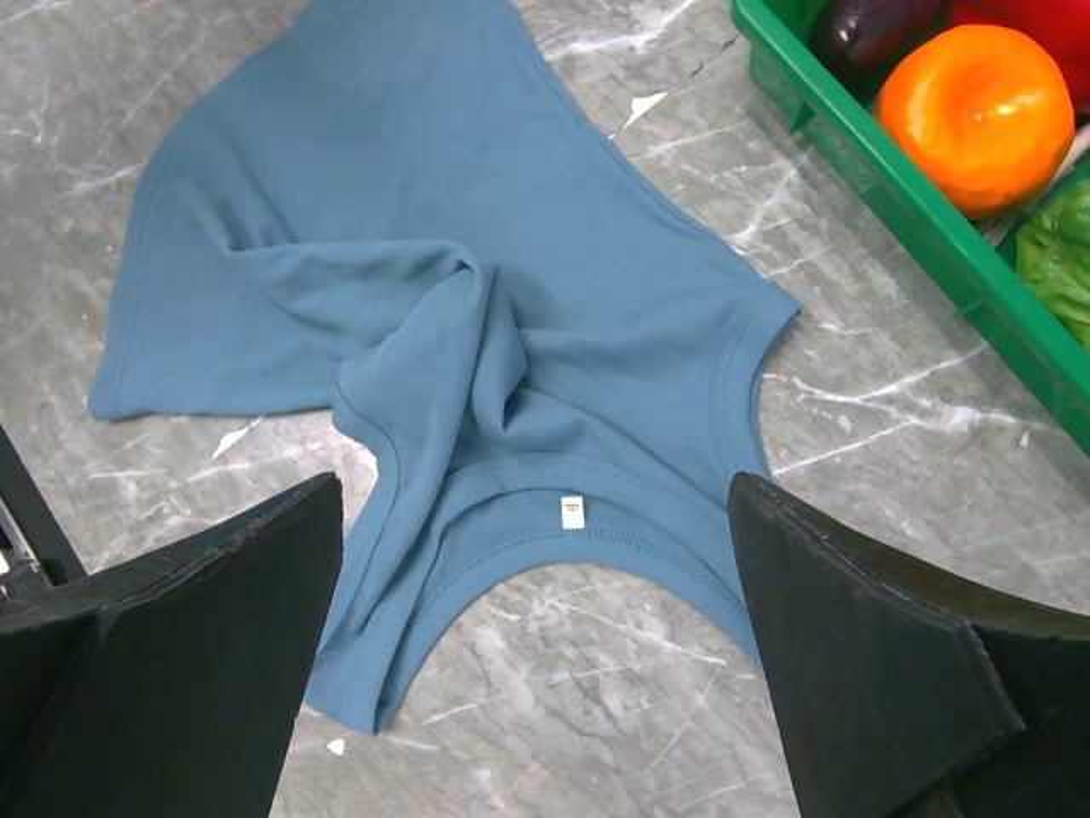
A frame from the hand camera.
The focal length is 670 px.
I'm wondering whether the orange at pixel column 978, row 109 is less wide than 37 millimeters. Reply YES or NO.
NO
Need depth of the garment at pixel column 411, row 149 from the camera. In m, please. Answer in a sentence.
The distance between the lens and the garment at pixel column 411, row 149 is 0.383 meters.
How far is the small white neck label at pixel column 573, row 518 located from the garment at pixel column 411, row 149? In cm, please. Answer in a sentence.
Taking depth into account, the small white neck label at pixel column 573, row 518 and the garment at pixel column 411, row 149 are 22.8 centimeters apart.
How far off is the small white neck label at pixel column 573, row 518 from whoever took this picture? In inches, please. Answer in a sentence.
In this image, the depth of the small white neck label at pixel column 573, row 518 is roughly 13.5 inches.
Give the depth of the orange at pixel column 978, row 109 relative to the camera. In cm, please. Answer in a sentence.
Relative to the camera, the orange at pixel column 978, row 109 sits at a depth of 29.3 centimeters.
